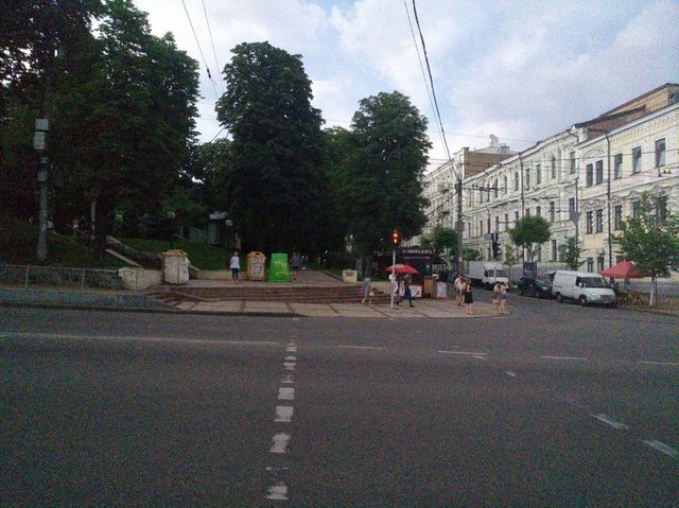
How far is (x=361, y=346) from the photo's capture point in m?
12.5

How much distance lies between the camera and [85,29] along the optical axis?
22453 mm

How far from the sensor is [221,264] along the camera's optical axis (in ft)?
129

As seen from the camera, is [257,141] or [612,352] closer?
[612,352]

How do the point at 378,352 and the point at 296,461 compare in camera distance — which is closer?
the point at 296,461

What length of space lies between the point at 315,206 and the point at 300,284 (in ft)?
26.4

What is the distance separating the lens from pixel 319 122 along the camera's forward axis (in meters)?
37.3

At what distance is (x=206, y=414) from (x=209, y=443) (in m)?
1.01

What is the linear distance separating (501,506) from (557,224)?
51.5 meters

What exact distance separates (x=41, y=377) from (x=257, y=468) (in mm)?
4625

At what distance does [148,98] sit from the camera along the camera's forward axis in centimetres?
2467

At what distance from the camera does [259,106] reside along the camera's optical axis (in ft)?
113

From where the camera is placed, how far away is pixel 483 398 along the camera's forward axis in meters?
7.70

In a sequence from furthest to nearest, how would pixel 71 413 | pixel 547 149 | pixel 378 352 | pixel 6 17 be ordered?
1. pixel 547 149
2. pixel 6 17
3. pixel 378 352
4. pixel 71 413

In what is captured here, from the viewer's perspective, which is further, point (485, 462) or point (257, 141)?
point (257, 141)

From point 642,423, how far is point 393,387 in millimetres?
3162

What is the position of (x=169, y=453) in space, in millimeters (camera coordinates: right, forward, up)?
(-1547, 5148, -1812)

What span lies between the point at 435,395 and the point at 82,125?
21.9 meters

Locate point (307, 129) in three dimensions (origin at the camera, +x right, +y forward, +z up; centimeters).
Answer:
(-205, 3581, 785)

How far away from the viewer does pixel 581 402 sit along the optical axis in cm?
773

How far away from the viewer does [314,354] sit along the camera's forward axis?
10.9 m

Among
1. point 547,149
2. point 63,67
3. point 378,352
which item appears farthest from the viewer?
point 547,149

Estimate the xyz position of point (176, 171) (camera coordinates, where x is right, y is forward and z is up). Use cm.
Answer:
(-837, 2912, 425)
